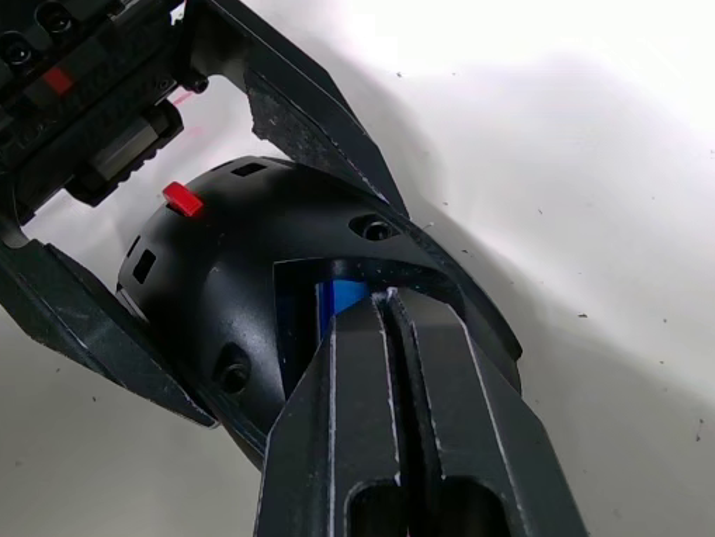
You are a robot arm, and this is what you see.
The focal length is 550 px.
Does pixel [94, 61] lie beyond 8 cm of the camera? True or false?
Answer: True.
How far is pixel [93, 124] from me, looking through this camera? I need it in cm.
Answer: 13 cm.
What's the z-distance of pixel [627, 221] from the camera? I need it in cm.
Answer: 12 cm.
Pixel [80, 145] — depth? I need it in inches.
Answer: 5 in.
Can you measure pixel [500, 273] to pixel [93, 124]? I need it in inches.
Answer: 4 in.
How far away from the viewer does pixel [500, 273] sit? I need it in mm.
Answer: 127 mm.
